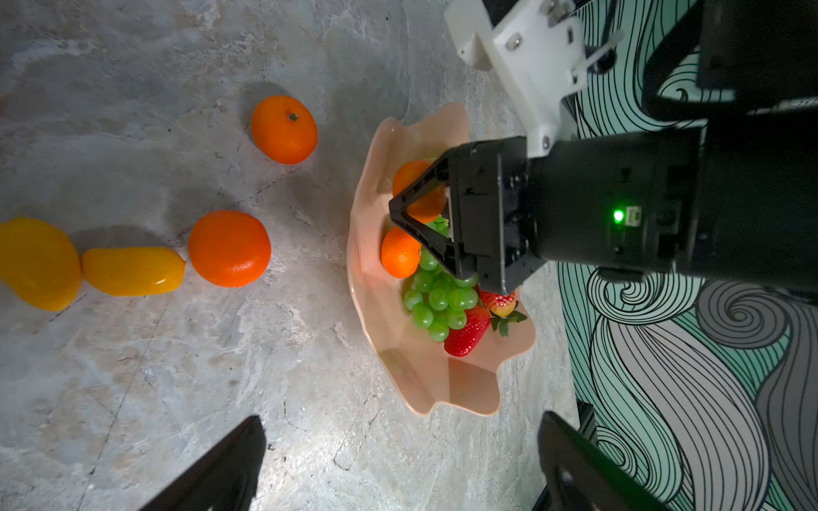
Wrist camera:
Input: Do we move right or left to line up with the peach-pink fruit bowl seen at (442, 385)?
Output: Right.
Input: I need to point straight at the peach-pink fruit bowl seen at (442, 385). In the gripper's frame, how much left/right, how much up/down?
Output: 1.3 inches to the right, 4.3 inches down.
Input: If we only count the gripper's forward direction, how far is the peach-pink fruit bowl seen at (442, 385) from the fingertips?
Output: Roughly 4.3 inches.
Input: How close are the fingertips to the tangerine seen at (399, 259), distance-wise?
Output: Roughly 6.0 inches.
